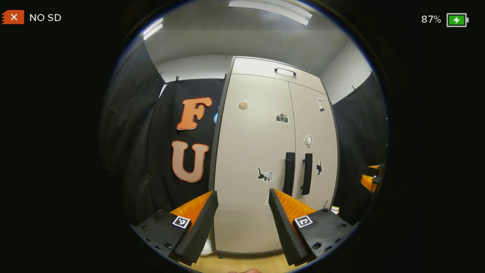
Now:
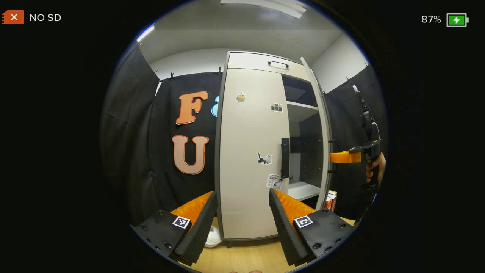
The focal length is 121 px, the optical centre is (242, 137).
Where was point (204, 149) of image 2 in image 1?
[203, 157]
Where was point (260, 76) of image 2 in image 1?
[265, 83]
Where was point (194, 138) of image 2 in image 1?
[193, 146]
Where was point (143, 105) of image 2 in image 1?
[145, 107]
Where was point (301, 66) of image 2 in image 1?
[309, 74]
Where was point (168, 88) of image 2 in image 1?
[172, 92]
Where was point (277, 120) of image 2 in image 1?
[282, 132]
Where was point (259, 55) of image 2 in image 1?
[266, 61]
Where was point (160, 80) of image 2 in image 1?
[164, 82]
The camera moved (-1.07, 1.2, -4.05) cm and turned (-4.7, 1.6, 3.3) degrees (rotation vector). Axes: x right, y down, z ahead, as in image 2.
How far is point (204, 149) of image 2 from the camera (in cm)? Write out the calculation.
Match in image 1: (203, 157)
Lens distortion: small
Corrected for the turn = (203, 157) rotated by (4.7, -1.6, -3.3) degrees = (201, 149)
Parallax in x = 201 - 204 = -3 px, too small to triangulate
Depth ≈ 92.9 cm
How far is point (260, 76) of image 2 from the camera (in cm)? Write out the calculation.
Match in image 1: (265, 83)
Lens distortion: too large to triangulate
Depth ≈ 47.3 cm
